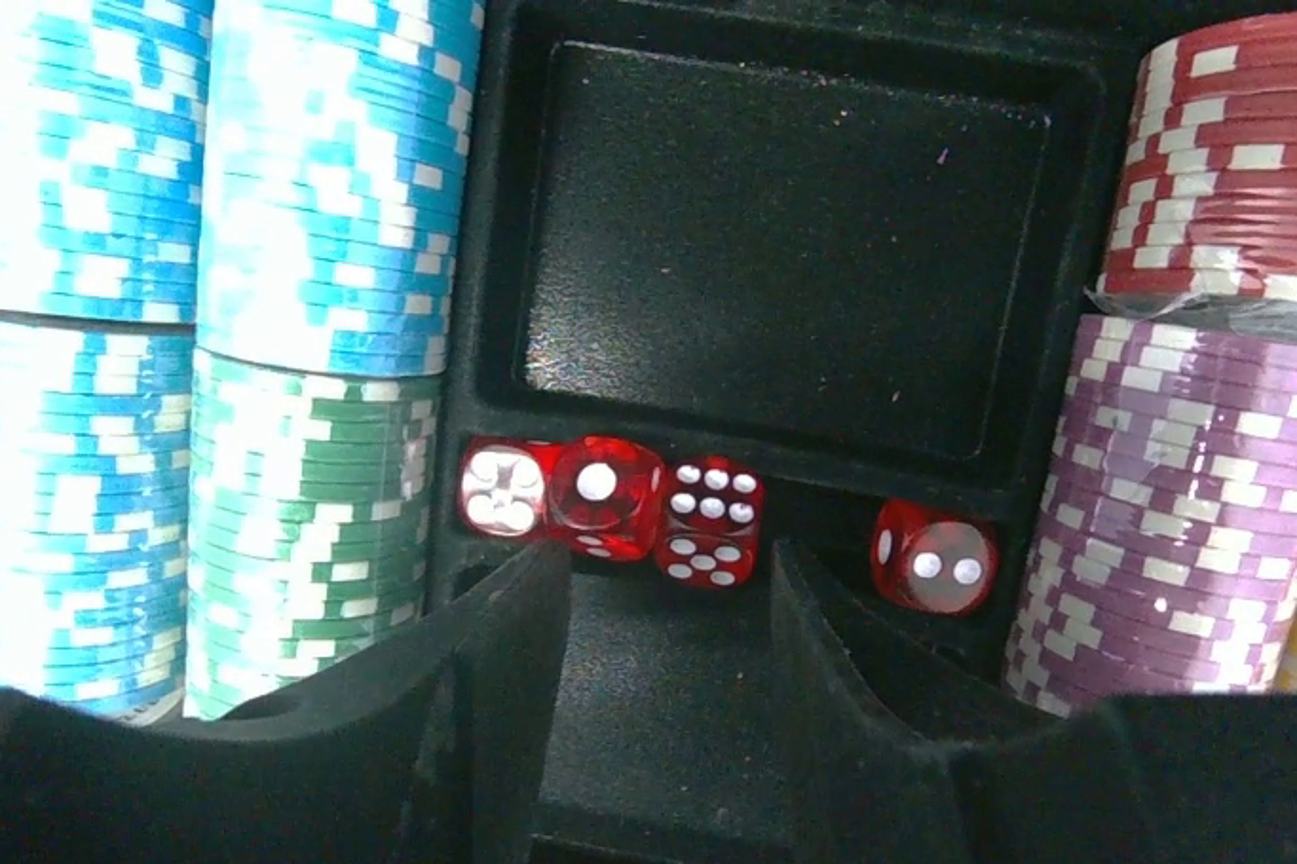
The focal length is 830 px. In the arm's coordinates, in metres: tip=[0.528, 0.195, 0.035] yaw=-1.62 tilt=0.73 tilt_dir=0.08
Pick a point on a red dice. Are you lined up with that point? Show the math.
Red dice: at (707, 549)
Where the gripper would land if it went straight down: (664, 555)
Offset right in the picture ≈ 0.008 m
Offset up in the picture ≈ 0.002 m
Picture right, in the arm's axes = (cos(yaw), sin(yaw)) = (cos(-1.62), sin(-1.62)) = (-0.049, -0.999)
Picture up, in the arm's axes = (-sin(yaw), cos(yaw)) = (0.999, -0.049)
Move = offset right · picture right + offset up · picture up = 0.008 · (-0.049, -0.999) + 0.002 · (0.999, -0.049) = (0.002, -0.008) m
New position = tip + move = (0.528, 0.195) + (0.002, -0.008) = (0.530, 0.187) m
Length of the move = √(0.002² + (-0.008)²) = 0.008 m
Lined up (within 0.02 m)? 0.008 < 0.02, so yes
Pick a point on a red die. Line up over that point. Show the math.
Red die: at (931, 545)
Where the gripper would land if it went straight down: (664, 555)
Offset right in the picture ≈ 0.047 m
Offset up in the picture ≈ 0.003 m
Picture right, in the arm's axes = (cos(yaw), sin(yaw)) = (cos(-1.62), sin(-1.62)) = (-0.049, -0.999)
Picture up, in the arm's axes = (-sin(yaw), cos(yaw)) = (0.999, -0.049)
Move = offset right · picture right + offset up · picture up = 0.047 · (-0.049, -0.999) + 0.003 · (0.999, -0.049) = (0.001, -0.047) m
New position = tip + move = (0.528, 0.195) + (0.001, -0.047) = (0.529, 0.148) m
Length of the move = √(0.001² + (-0.047)²) = 0.047 m
Lined up to begin with (within 0.02 m)? 0.047 ≥ 0.02, so no
